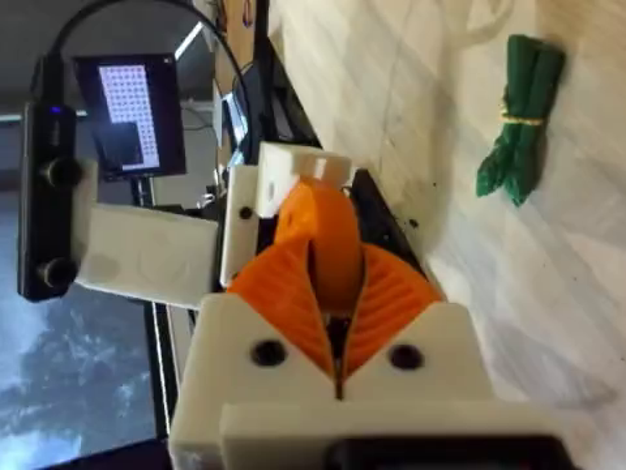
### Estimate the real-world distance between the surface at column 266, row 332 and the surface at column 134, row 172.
approximately 188.9 cm

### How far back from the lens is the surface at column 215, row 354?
approximately 12.8 cm

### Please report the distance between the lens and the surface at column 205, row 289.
approximately 30.3 cm

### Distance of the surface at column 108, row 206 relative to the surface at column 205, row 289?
approximately 8.2 cm

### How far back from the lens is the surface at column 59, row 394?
approximately 206.0 cm

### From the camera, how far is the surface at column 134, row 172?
approximately 187.8 cm

